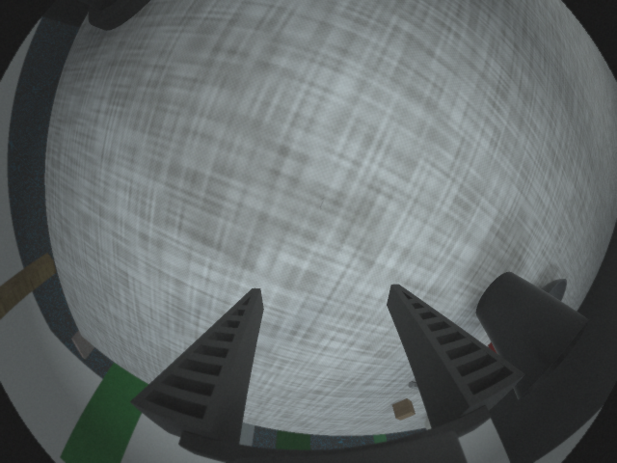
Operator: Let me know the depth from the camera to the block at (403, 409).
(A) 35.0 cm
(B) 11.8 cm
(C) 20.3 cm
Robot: (C) 20.3 cm
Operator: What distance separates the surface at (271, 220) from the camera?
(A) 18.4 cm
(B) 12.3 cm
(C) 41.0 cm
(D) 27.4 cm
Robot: (B) 12.3 cm
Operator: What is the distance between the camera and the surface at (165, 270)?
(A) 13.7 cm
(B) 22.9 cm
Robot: (A) 13.7 cm
